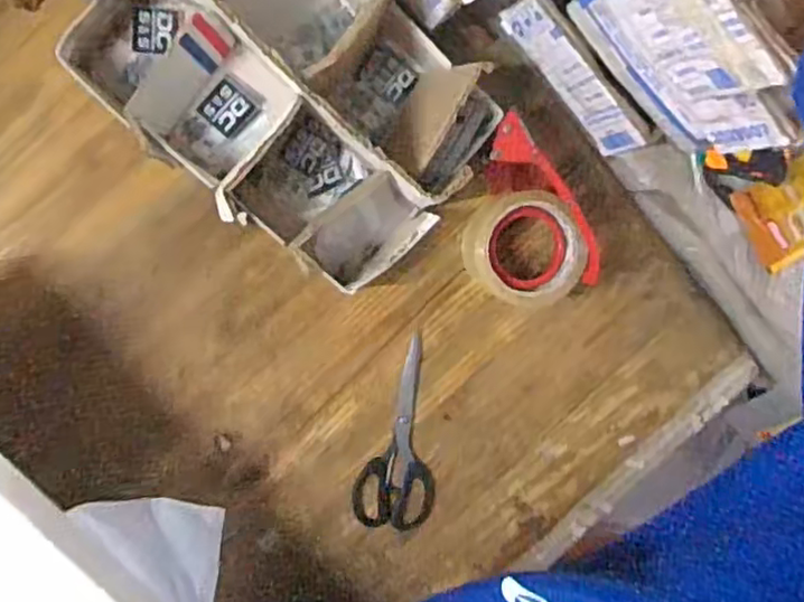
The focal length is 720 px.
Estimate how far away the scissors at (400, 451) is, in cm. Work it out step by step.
Edge pixels: (413, 335), (412, 528)
Real size across the line of sight ≈ 18.3 cm
Size in pixels = √((413 - 412)² + (528 - 335)²) = 193 px
Distance = focal length × real size / size in pixels = 720 × 18.3 / 193 = 68.3 cm
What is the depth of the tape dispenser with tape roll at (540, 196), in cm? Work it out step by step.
Edge pixels: (515, 111), (515, 305)
Real size across the line of sight ≈ 17.5 cm
Size in pixels = 305 - 111 = 194 px
Distance = focal length × real size / size in pixels = 720 × 17.5 / 194 = 64.9 cm
